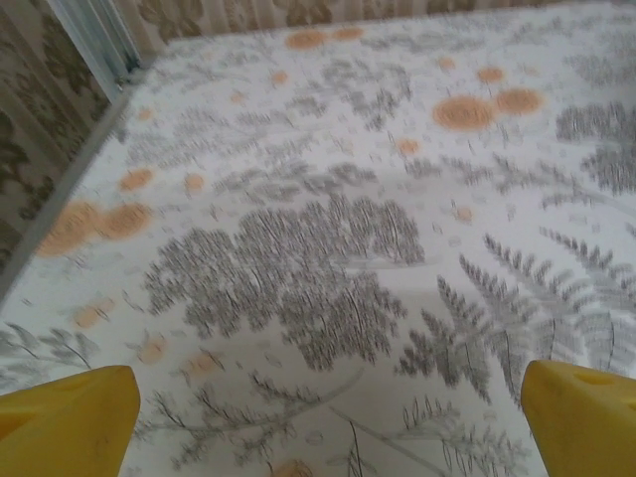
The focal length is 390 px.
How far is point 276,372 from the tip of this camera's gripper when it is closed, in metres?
0.091

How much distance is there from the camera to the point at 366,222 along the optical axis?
0.225 m

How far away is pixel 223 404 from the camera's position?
172mm

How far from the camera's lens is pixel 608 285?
7.20 inches

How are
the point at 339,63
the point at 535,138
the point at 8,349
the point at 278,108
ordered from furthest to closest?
the point at 339,63, the point at 278,108, the point at 535,138, the point at 8,349

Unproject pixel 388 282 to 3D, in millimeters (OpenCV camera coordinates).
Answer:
(34, 22, 199)

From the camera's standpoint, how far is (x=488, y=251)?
0.664ft

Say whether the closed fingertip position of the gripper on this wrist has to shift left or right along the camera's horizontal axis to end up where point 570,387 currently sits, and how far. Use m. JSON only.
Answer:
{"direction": "right", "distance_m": 0.047}

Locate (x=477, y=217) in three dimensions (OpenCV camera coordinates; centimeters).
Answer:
(8.8, -1.2, 21.7)

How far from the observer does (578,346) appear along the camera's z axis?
0.551 feet

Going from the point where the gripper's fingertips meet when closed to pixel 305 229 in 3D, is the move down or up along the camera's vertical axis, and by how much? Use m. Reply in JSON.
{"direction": "up", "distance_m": 0.040}

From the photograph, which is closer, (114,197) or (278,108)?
(114,197)

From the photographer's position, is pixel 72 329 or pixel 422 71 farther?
pixel 422 71

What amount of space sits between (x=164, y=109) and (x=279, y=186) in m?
0.150

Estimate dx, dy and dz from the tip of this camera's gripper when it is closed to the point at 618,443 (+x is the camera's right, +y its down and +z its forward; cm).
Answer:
(4.8, 0.0, -2.9)

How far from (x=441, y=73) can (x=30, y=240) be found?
327 millimetres

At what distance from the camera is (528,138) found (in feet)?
0.822

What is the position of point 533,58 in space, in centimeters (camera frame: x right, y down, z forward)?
(16.8, -14.4, 30.5)

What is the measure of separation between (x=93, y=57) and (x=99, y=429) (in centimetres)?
43.5

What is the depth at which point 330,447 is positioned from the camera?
156 mm

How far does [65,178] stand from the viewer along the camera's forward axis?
0.331 metres

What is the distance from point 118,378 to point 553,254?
19.9 centimetres

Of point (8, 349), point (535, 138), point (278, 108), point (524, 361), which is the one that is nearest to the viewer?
point (524, 361)

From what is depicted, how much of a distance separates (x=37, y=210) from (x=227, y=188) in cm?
20.2

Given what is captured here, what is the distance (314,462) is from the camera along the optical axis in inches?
6.04

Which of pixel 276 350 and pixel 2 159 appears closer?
pixel 276 350

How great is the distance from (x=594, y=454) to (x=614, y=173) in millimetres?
211
